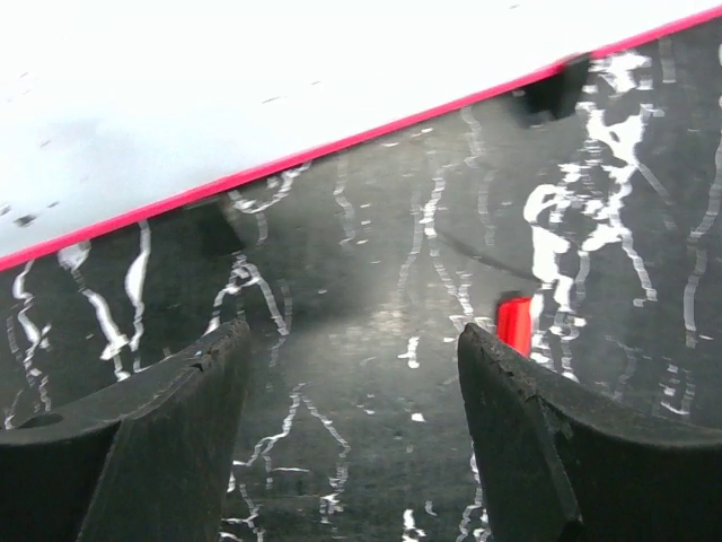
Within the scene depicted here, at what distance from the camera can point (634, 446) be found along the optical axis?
5.3 cm

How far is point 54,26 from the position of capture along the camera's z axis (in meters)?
0.115

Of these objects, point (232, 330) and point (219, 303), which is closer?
point (232, 330)

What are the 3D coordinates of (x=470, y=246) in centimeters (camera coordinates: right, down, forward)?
(5.3, -1.2, 23.8)

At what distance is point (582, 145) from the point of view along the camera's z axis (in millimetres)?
239

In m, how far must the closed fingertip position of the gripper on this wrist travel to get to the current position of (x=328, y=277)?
0.082

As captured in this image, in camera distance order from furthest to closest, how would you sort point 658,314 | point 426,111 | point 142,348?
point 658,314 > point 142,348 > point 426,111

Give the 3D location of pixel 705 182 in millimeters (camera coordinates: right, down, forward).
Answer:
(181, -46, 253)

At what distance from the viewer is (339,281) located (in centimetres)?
23.0

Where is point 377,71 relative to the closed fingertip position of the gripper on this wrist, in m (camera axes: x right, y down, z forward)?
(0.008, -0.087, 0.017)

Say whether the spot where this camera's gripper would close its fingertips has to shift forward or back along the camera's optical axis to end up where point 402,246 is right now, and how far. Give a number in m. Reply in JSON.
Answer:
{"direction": "forward", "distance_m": 0.083}

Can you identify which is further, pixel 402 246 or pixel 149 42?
pixel 402 246

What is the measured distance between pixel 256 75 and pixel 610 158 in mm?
182

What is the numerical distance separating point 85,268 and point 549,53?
0.697 feet

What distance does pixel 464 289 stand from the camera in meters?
0.241

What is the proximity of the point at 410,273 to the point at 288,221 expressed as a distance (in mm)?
63

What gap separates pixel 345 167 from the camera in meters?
0.222

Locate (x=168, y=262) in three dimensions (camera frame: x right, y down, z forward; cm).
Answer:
(-8.5, -0.4, 21.6)

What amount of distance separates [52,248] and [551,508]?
186 mm

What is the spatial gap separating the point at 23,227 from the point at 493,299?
201 millimetres

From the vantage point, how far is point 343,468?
245 mm

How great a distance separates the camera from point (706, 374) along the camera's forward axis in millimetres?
273

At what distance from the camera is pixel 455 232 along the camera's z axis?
23.5cm

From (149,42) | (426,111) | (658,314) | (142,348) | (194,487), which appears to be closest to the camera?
(194,487)

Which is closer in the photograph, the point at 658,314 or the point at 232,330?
the point at 232,330

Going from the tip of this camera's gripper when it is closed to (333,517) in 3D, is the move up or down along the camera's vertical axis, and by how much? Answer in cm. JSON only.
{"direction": "down", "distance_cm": 10.8}

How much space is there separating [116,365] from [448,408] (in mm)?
161
